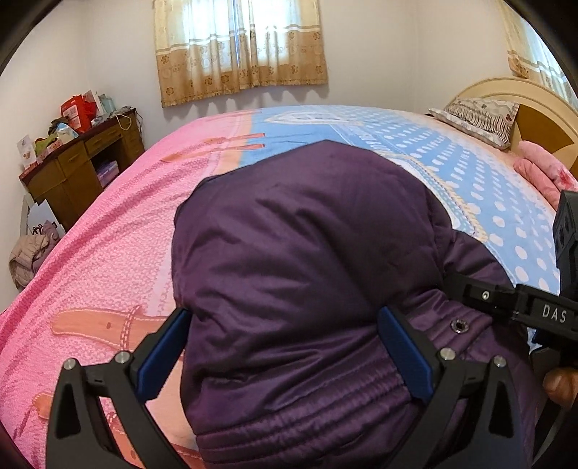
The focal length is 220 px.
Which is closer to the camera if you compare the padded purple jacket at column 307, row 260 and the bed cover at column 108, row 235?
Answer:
padded purple jacket
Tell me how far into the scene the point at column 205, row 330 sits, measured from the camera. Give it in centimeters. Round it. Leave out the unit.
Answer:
10
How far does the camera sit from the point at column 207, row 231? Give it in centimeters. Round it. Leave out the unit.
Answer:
12
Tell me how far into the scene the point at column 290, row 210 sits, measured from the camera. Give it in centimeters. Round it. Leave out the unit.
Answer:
11
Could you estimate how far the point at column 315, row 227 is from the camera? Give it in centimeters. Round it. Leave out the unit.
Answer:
11
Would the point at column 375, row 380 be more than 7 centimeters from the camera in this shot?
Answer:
yes
